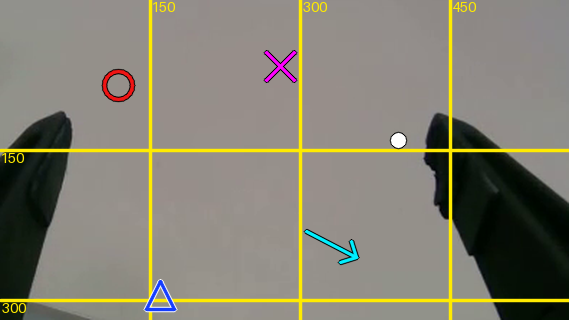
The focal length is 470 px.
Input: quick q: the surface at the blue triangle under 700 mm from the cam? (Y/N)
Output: Y
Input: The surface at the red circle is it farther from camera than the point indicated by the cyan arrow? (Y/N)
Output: Y
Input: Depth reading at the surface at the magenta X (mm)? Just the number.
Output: 497
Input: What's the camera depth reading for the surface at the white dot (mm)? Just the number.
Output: 423
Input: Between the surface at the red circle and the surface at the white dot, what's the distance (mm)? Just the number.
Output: 272
